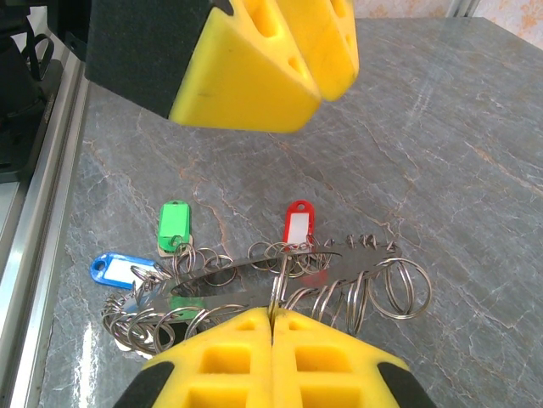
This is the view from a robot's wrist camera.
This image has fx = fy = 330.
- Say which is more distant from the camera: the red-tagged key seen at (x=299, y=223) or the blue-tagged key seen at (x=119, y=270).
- The red-tagged key
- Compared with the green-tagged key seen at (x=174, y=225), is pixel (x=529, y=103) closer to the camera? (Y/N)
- N
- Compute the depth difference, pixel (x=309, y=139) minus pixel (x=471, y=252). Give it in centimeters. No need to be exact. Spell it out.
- Eight centimetres
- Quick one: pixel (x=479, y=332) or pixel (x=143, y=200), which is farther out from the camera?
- Pixel (x=143, y=200)
